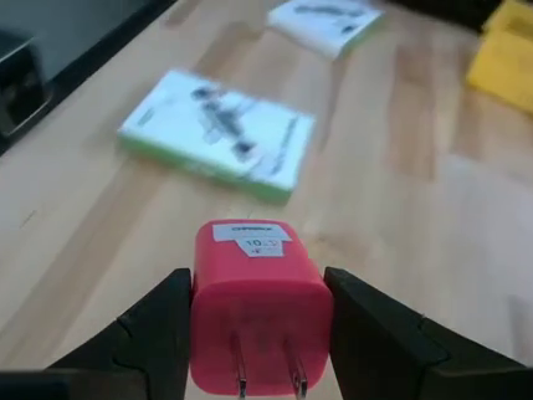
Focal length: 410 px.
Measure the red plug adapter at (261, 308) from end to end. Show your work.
Actual span ≈ 4.7 cm
Endpoints: (261, 220), (261, 395)
Span in pixels = 395 - 220 = 175 px
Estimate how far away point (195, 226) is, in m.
0.233
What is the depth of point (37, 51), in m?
0.243
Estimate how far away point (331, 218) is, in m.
0.256
